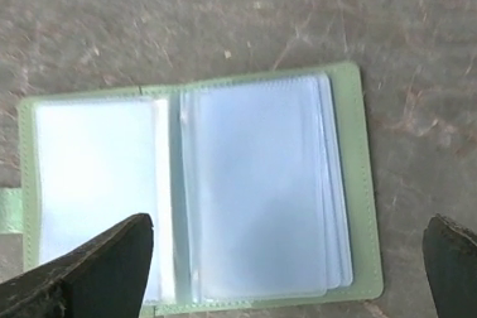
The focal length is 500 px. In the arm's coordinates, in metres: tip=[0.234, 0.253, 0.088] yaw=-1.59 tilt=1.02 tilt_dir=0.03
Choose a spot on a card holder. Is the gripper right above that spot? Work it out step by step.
Card holder: at (259, 181)
Spot straight below the gripper: (297, 229)
Offset right in the image ≈ -0.016 m
Offset up in the image ≈ 0.021 m
Image right, in the arm's axes = (cos(yaw), sin(yaw)) = (cos(-1.59), sin(-1.59)) = (-0.019, -1.000)
Image up, in the arm's axes = (-sin(yaw), cos(yaw)) = (1.000, -0.019)
Move = offset right × image right + offset up × image up = -0.016 × (-0.019, -1.000) + 0.021 × (1.000, -0.019) = (0.021, 0.016) m
New position = tip + move = (0.234, 0.253) + (0.021, 0.016) = (0.255, 0.269) m
Distance to move = √(0.021² + 0.016²) = 0.026 m
Lined up (within 0.02 m)? 0.026 ≥ 0.02, so no
